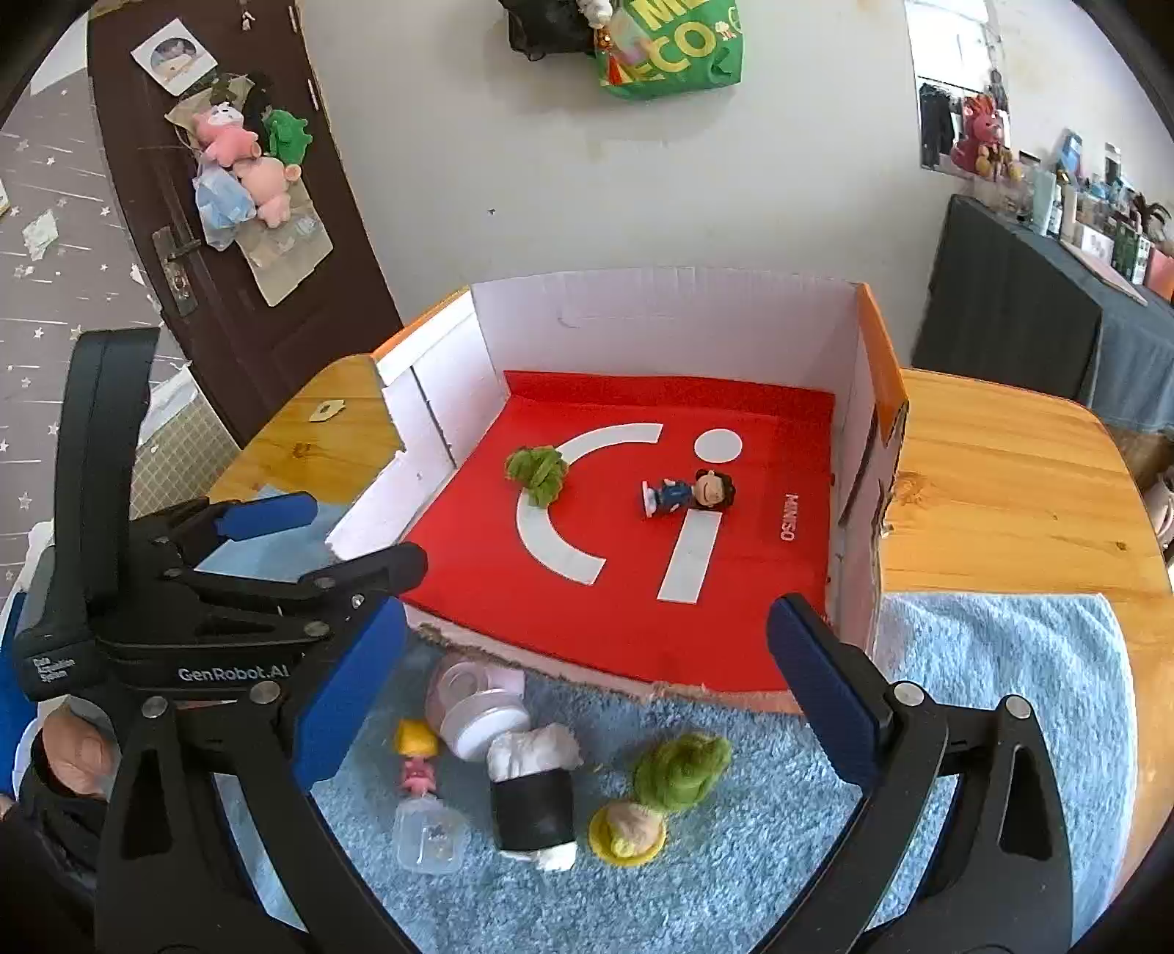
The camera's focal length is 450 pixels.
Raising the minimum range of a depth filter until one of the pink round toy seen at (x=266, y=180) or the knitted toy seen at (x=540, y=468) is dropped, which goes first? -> the knitted toy
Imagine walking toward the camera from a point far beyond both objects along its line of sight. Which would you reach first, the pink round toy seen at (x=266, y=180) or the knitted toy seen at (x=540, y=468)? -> the pink round toy
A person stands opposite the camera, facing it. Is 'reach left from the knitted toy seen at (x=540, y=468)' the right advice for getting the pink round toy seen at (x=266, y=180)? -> no
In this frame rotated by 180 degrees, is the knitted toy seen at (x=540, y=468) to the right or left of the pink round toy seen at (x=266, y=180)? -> left
